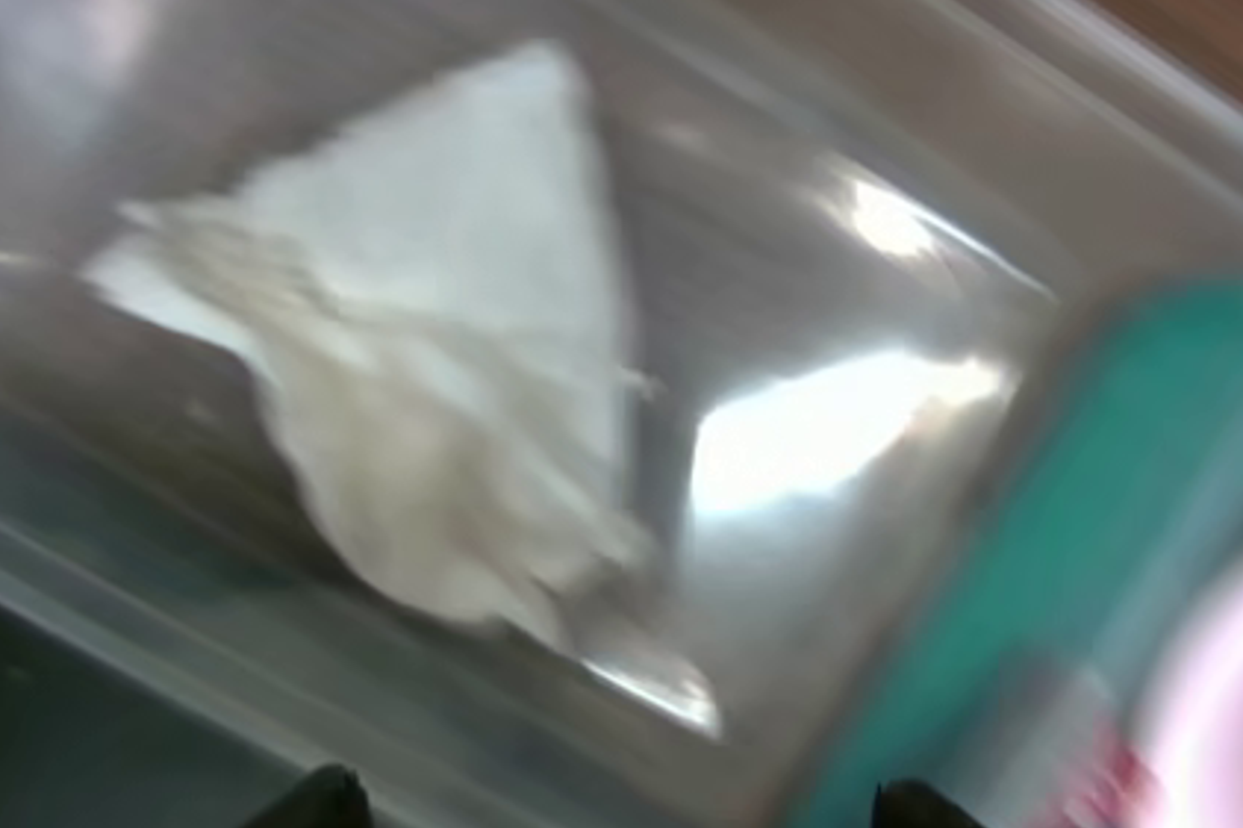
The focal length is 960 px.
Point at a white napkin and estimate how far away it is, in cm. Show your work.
Position in the image: (402, 266)
Endpoints: (322, 146), (521, 628)
Span in the image = √((521 - 322)² + (628 - 146)²) = 521 px
Physical span ≈ 12.3 cm
Depth = focal length · physical span / span in the image = 960 · 12.3 / 521 = 22.7 cm
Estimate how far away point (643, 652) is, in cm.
27.7
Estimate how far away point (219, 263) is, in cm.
23.4
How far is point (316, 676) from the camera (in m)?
0.278
